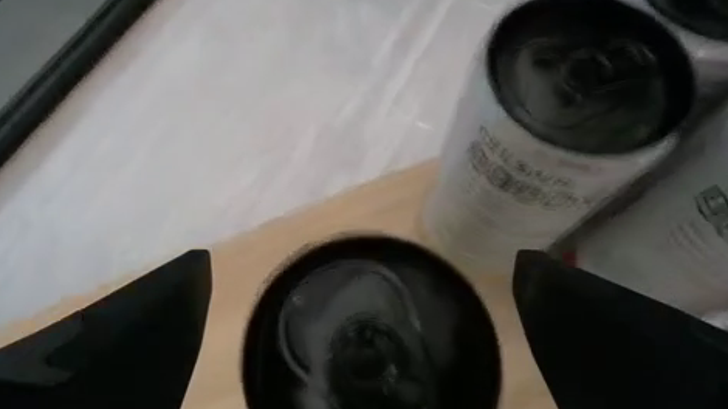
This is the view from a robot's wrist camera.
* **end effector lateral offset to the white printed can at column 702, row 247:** 10.8 cm to the right
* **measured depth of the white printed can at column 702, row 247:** 15.0 cm
